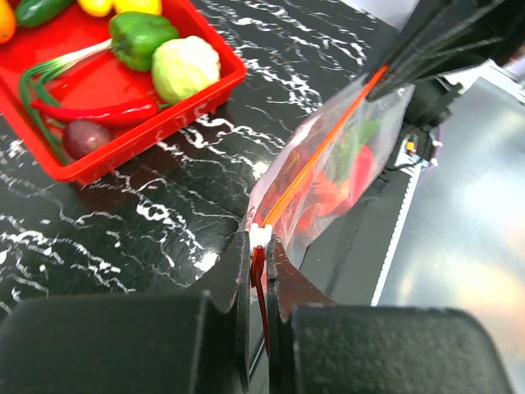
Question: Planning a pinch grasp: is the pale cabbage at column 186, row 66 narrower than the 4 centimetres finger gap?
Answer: No.

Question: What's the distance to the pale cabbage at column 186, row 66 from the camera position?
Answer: Approximately 42.3 centimetres.

